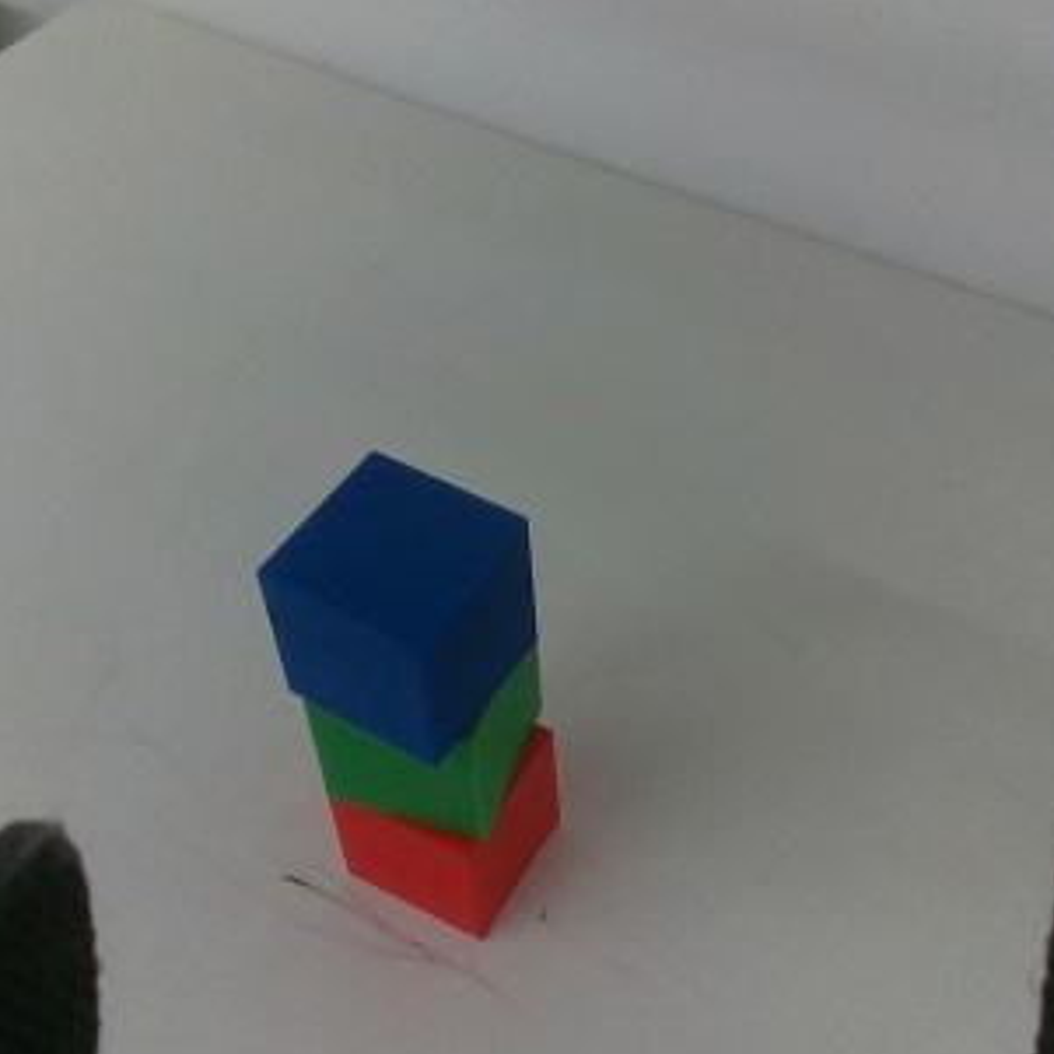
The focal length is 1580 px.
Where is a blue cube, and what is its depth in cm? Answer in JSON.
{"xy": [400, 593], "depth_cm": 37.4}
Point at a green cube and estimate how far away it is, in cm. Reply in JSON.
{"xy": [446, 793], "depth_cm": 43.1}
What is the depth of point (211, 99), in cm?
81.7
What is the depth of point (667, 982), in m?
0.467
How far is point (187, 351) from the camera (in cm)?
68.4
